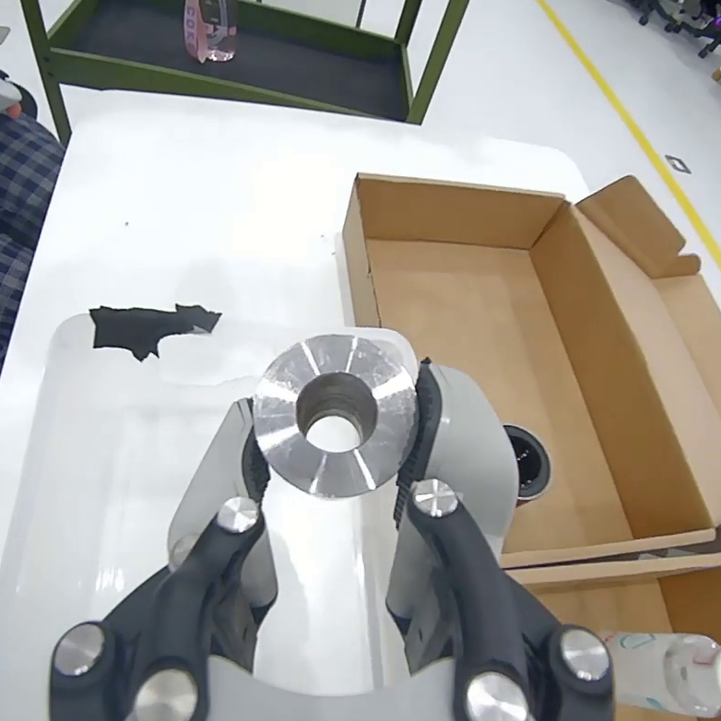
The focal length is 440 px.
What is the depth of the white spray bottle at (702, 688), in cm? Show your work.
Actual size ~ 4.0 cm
Opposite edges: (701, 718), (704, 635)
Apparent size = sqrt((704 - 701)**2 + (718 - 635)**2) = 83 px
Distance from the camera = focal length * actual size / apparent size = 440 * 4.0 / 83 = 21.2 cm
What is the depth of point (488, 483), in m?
0.097
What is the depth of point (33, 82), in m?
1.286
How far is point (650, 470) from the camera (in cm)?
32.4
